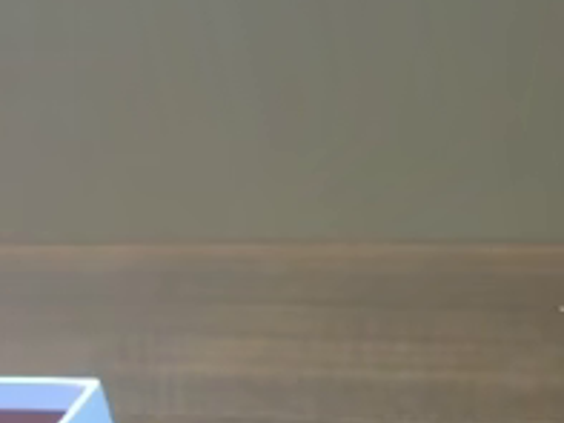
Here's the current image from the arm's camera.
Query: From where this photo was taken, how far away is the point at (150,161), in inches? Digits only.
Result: 27.3
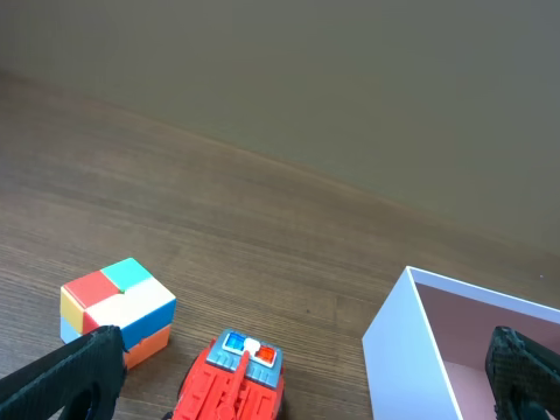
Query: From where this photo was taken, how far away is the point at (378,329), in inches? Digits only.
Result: 12.2
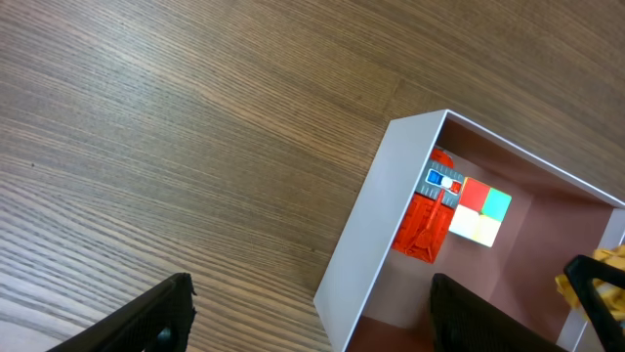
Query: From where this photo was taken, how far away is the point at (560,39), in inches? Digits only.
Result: 13.1
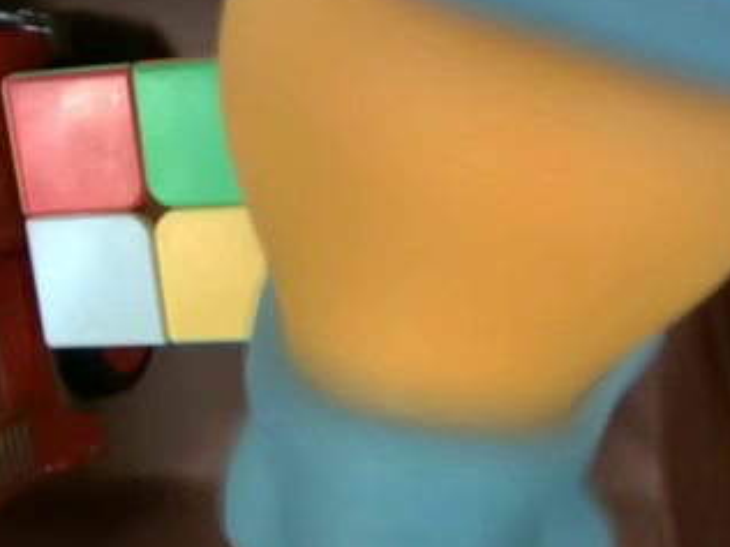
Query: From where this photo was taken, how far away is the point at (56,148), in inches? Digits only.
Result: 5.3
